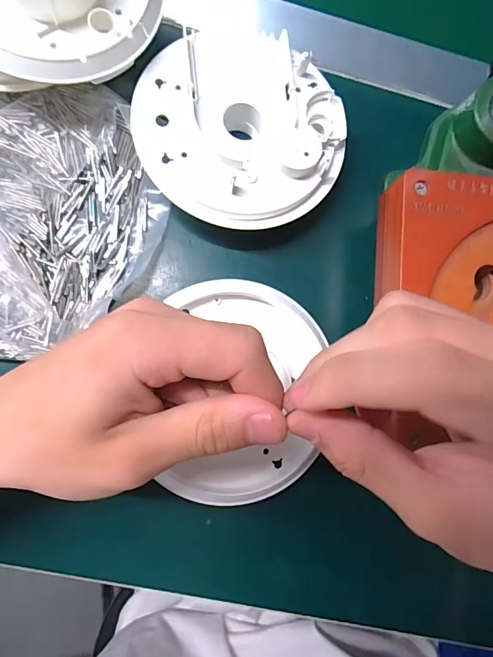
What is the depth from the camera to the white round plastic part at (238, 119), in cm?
24.1
